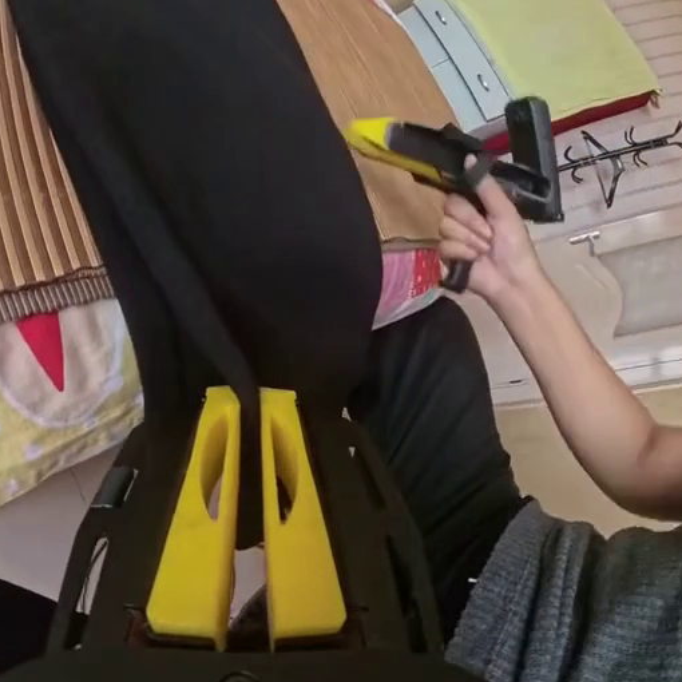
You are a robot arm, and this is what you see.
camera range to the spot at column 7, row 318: 4.1 in
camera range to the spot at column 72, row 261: 5.2 in
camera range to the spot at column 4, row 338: 4.2 in
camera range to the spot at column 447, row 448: 18.5 in
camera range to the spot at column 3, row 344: 4.1 in
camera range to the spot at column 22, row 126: 4.8 in
